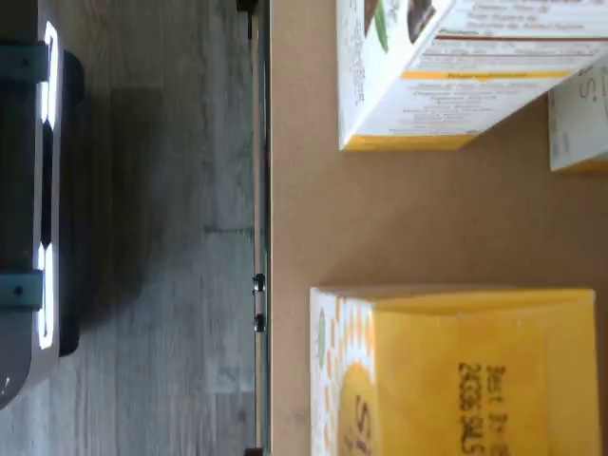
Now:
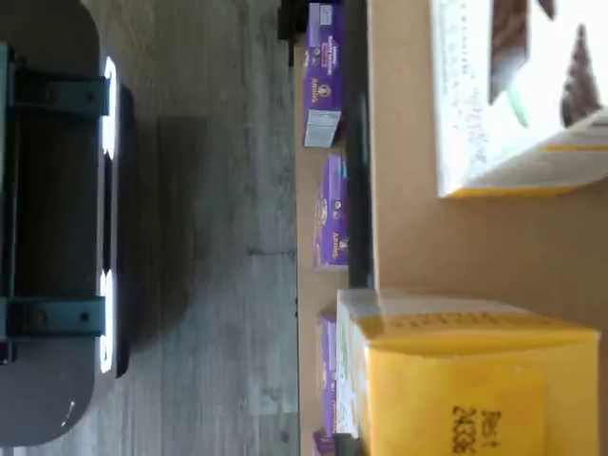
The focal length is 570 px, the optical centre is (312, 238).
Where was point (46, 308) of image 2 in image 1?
out of view
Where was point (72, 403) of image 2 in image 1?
[8, 379]
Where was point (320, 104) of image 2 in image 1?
hidden
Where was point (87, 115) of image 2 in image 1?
[23, 80]
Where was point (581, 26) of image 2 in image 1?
out of view
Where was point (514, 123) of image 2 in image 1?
[379, 50]
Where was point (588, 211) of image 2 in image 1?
[495, 165]
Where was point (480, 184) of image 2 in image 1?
[370, 130]
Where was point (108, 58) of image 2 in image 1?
[48, 23]
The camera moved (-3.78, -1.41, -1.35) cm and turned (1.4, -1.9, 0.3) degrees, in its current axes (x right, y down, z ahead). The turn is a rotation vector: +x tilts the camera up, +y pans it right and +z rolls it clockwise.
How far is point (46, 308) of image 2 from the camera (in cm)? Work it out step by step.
Same point in image 1: out of view, so can't triangulate
Estimated depth ≈ 59.6 cm
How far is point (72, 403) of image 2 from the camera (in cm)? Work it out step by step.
Same point in image 1: (8, 379)
Lens distortion: small
With the camera's turn undone = (8, 379) rotated by (-1.4, 1.9, -0.3) degrees = (31, 393)
Parallax in x = 31 − 72 = -41 px
Pixels from centre = 31 − 312 = -281 px
Depth = (focal length × move right − pixels from centre × move ahead) / parallax = (570 × (-3.78) − (-281) × (-1.35)) / (-41) = (-2154.6 − 379.35) / (-41) = -2533.95 / (-41) = 61.8 cm
